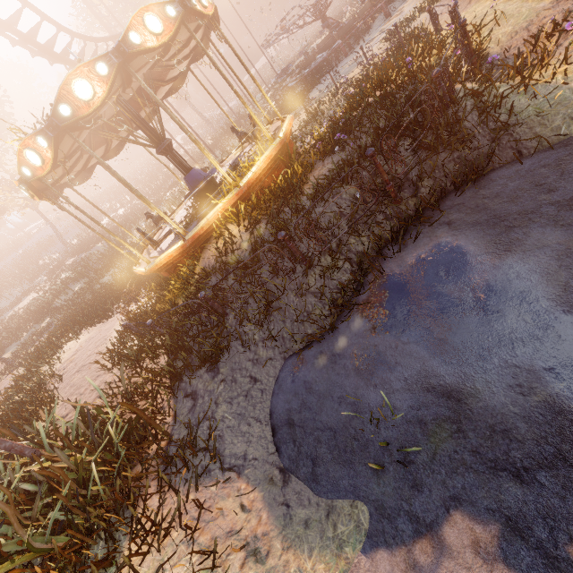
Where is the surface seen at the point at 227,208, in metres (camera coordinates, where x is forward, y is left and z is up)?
(7.59, 1.55, 2.07)

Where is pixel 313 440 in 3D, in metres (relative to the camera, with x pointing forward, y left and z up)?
(3.71, -0.35, -1.99)

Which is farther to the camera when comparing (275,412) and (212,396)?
(212,396)

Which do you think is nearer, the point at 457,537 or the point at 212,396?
the point at 457,537

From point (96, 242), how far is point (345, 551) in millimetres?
34793

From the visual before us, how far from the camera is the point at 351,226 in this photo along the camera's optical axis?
5203 mm

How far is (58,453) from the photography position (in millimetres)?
4316

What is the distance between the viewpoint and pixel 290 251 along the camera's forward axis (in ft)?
17.2

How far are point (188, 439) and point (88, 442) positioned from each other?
182 centimetres

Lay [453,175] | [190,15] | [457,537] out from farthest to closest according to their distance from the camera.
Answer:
[190,15] > [453,175] > [457,537]

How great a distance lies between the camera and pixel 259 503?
11.3 feet

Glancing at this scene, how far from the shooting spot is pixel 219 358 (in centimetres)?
536

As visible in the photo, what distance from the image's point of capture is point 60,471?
3.84 meters

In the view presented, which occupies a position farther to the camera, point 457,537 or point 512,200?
point 512,200

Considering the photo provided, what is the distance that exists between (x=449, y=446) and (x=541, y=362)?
117 cm

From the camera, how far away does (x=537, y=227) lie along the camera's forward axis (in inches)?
140

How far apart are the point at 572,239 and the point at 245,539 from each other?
4911 mm

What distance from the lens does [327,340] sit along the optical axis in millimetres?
4652

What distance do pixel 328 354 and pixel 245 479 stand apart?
2.01 m

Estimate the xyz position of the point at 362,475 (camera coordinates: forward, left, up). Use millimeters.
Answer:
(3082, -814, -2037)

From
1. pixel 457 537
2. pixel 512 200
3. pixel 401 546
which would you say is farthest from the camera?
pixel 512 200

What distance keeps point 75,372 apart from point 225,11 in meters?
79.2

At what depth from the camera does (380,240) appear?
524 cm
